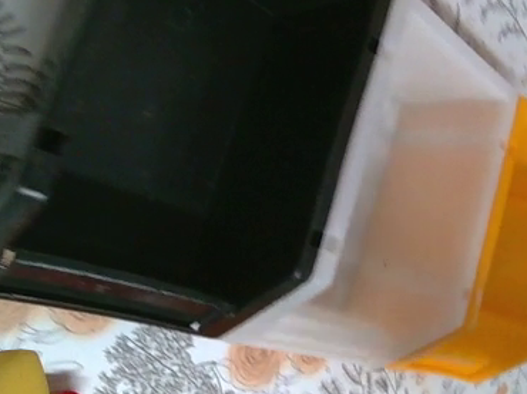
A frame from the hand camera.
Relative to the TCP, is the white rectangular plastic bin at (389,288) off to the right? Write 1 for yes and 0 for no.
1

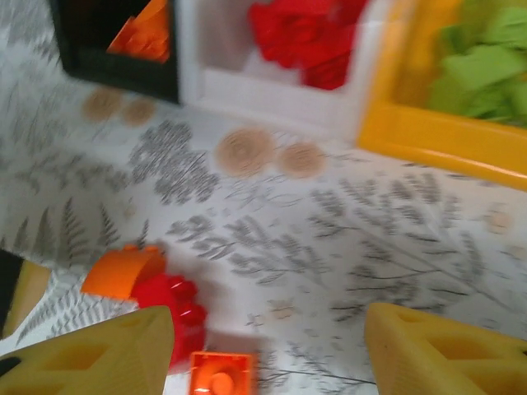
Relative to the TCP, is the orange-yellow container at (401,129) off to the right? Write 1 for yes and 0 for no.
1

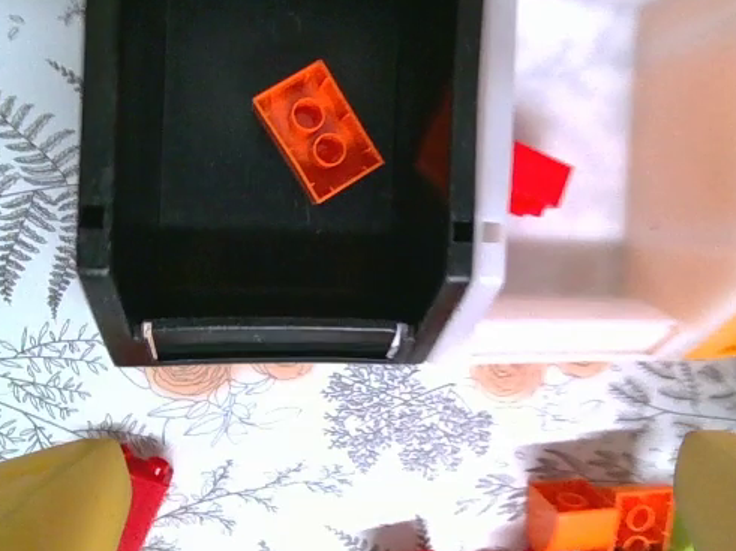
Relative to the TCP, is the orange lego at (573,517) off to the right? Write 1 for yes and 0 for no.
1

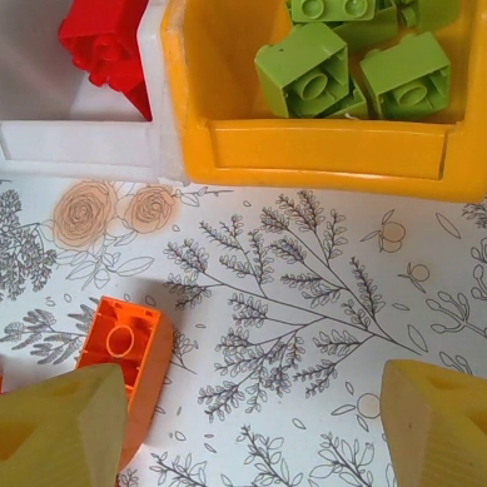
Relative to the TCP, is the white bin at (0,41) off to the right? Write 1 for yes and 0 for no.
0

